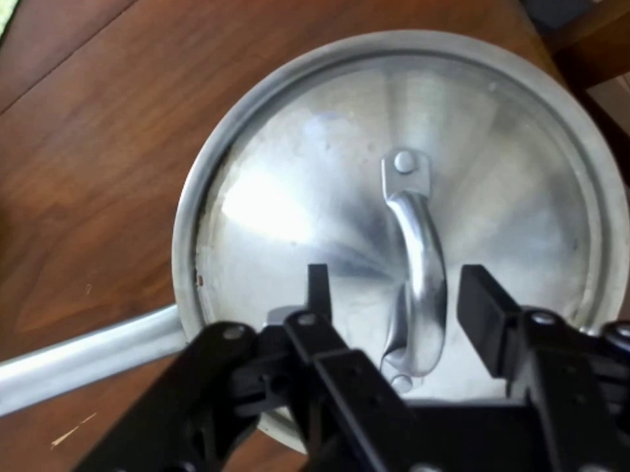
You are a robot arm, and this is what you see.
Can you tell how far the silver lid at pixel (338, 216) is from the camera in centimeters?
approx. 19.6 centimetres
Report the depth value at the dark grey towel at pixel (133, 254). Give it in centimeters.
This photo doesn't show any dark grey towel.
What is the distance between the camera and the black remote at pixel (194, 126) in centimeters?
I can't find the black remote in this picture.
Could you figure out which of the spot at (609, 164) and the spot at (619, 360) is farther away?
the spot at (609, 164)
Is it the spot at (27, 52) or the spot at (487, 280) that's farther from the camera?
the spot at (27, 52)
